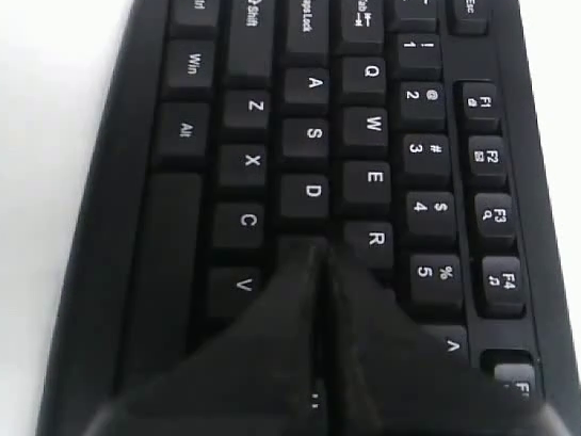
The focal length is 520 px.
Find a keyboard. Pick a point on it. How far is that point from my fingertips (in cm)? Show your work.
Where the fingertips would meet: pixel (322, 305), depth ≈ 12.0 cm
Keyboard: pixel (356, 113), depth ≈ 16.8 cm
Forward = object depth - fingertip depth = 16.8 - 12.0 = 4.8 cm
Right of the fingertips ≈ 1.2 cm
Down from the fingertips ≈ -4.8 cm
Total distance = √(forward² + right² + down²) = √(4.8² + 1.2² + (-4.8)²) = 6.9 cm
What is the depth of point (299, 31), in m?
0.179
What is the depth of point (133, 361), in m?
0.142
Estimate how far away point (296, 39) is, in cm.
17.7
